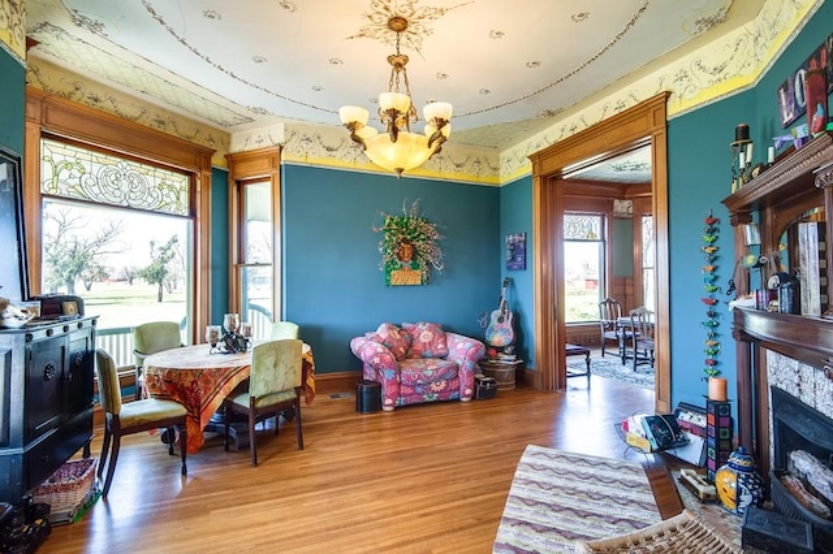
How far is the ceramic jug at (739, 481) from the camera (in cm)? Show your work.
Edges: (733, 450), (758, 506)
Physical size ≈ 34.0 cm
Apparent size = √((758 − 733)² + (506 − 450)²) = 61 px
Focal length ≈ 410 px
Distance from the camera = focal length × physical size ÷ apparent size = 410 × 34.0 ÷ 61 = 228.5 cm
